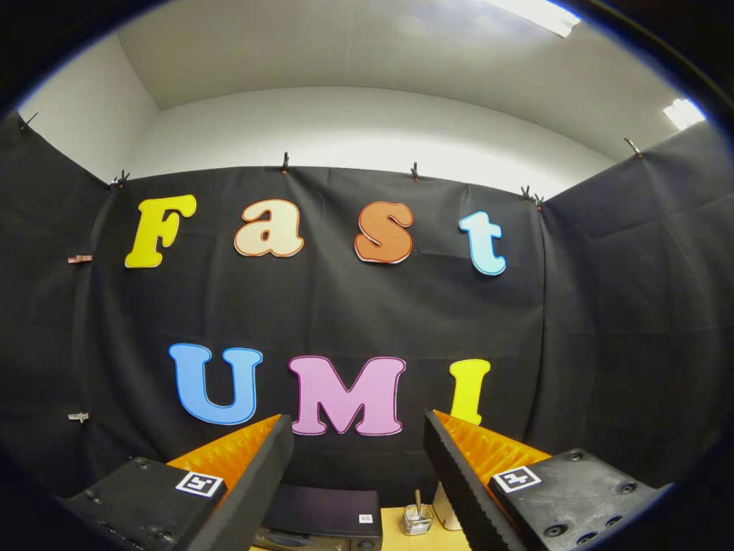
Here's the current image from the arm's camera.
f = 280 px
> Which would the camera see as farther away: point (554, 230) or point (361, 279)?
point (554, 230)
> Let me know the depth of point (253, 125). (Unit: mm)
1111mm
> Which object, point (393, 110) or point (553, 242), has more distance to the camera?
point (393, 110)
